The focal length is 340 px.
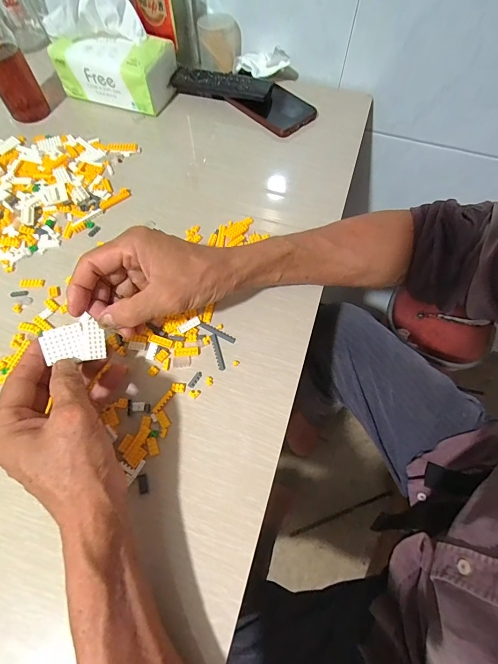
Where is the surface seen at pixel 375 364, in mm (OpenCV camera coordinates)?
(180, 46, 487)

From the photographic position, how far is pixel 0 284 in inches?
15.13

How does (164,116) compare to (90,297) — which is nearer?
(90,297)

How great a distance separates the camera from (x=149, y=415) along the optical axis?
1.037ft

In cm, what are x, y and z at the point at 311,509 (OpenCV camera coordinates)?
(14.7, 41.7, 80.8)

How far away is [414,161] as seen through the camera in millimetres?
617

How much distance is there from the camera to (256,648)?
0.373 meters

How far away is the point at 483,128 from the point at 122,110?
56.9 centimetres

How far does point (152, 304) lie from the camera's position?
0.277m

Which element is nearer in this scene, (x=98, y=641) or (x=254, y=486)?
(x=98, y=641)

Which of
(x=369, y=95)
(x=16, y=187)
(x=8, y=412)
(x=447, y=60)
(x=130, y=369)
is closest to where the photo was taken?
(x=8, y=412)

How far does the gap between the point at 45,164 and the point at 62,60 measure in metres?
0.164

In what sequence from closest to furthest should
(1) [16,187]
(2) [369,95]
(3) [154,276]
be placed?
(3) [154,276] → (1) [16,187] → (2) [369,95]

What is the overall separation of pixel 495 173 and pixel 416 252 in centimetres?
39.8

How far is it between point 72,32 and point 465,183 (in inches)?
26.13

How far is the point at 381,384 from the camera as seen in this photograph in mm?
487

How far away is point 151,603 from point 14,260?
14.79 inches

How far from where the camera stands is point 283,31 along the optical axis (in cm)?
53.0

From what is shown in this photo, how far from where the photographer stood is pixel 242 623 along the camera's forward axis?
1.262 ft

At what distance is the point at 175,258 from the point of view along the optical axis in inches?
11.25

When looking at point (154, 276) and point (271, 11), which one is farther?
point (271, 11)

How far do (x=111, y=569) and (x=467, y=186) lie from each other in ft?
2.486

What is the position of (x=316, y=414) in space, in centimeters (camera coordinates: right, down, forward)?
(13.8, 16.8, 70.1)
